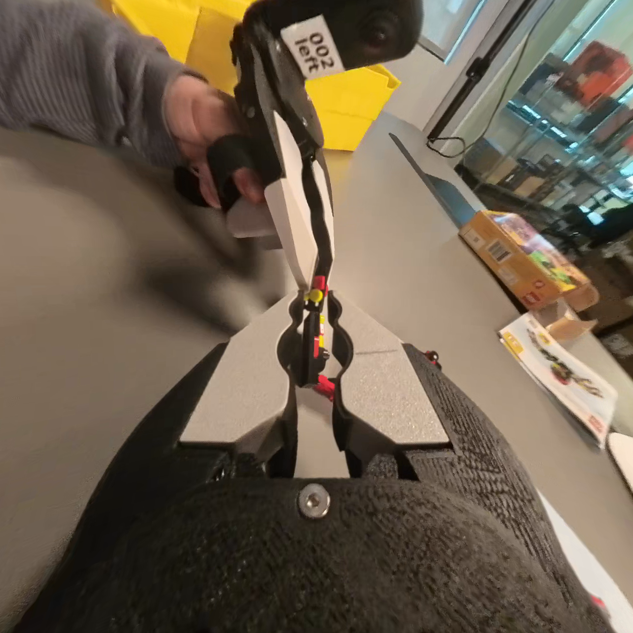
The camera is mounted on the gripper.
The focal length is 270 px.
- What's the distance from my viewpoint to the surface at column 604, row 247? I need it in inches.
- roughly 112.2 inches
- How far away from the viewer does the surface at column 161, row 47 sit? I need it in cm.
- roughly 17.7 centimetres
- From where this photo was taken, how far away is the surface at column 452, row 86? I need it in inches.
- roughly 108.6 inches
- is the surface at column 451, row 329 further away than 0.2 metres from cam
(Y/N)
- Y
